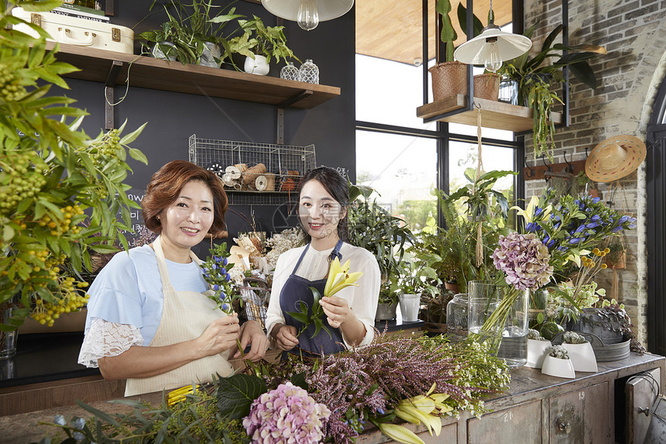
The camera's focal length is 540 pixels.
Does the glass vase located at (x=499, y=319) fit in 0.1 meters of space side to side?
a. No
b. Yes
a
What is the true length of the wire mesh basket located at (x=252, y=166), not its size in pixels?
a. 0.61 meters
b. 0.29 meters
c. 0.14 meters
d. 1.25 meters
a
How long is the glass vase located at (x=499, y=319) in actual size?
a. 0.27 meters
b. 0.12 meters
a
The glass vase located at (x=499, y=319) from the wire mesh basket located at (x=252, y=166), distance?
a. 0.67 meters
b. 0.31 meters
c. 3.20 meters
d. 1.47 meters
d
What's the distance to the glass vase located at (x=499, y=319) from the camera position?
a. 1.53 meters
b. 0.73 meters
a
